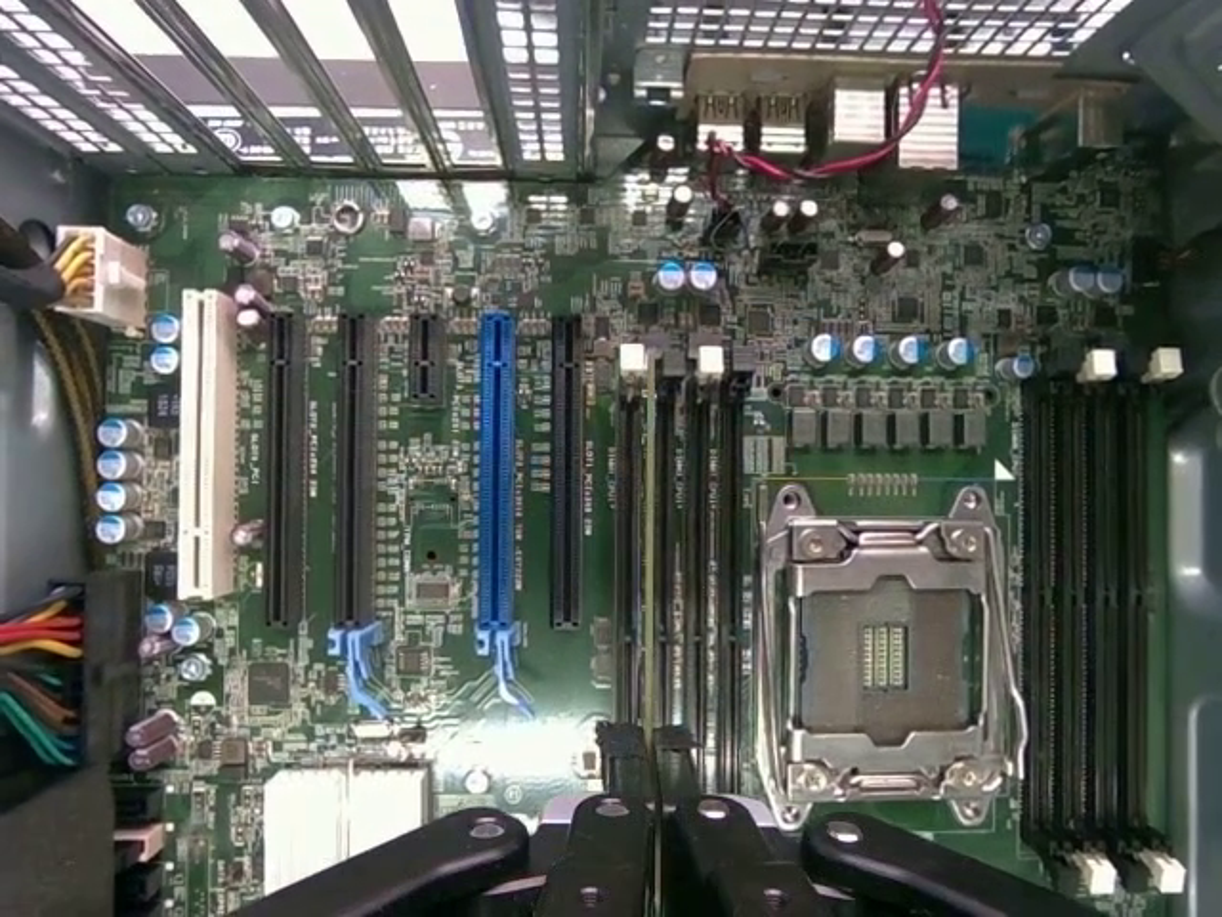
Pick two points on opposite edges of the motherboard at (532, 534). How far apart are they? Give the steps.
Real size: about 31.5 cm
Edge pixels: (105, 537), (1158, 532)
Size in the image = sqrt((1158 - 105)^2 + (537 - 532)^2) = 1053 px
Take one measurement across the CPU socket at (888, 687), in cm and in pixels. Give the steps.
Real size: about 8.4 cm
Edge pixels: (887, 521), (890, 800)
Size in the image = sqrt((890 - 887)^2 + (800 - 521)^2) = 279 px
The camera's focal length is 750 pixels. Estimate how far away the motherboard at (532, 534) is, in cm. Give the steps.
Distance = focal length * real size / size in the image = 750 * 31.5 / 1053 = 22.4 cm
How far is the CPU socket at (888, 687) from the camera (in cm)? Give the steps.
Distance = focal length * real size / size in the image = 750 * 8.4 / 279 = 22.6 cm
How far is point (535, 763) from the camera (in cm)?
22.4
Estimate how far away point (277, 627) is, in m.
0.213
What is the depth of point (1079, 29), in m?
0.184
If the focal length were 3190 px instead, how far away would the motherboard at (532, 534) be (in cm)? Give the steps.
Distance = focal length * real size / size in the image = 3190 * 31.5 / 1053 = 95.4 cm
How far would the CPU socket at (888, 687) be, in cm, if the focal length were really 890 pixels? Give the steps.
Distance = focal length * real size / size in the image = 890 * 8.4 / 279 = 26.8 cm
